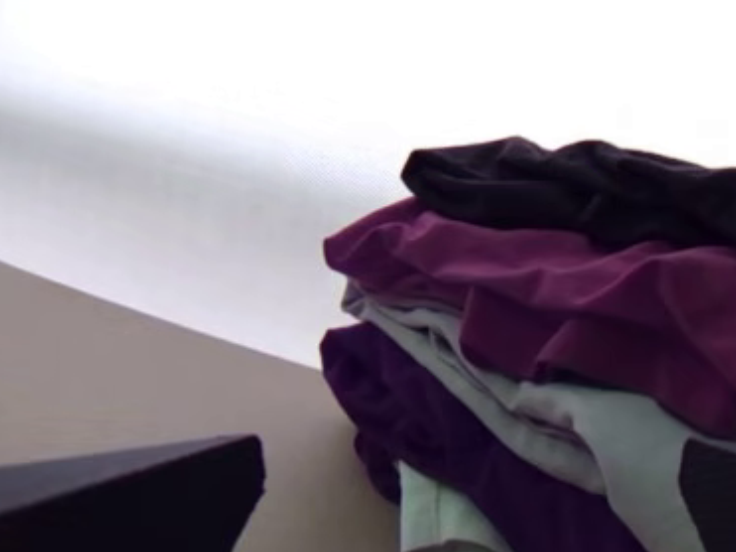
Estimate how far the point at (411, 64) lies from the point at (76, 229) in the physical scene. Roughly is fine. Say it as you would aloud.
Thirty-nine centimetres
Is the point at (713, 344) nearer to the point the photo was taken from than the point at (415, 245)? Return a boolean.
True
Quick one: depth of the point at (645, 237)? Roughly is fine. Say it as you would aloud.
Twenty-eight centimetres
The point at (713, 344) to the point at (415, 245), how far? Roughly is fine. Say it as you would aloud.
Seventeen centimetres
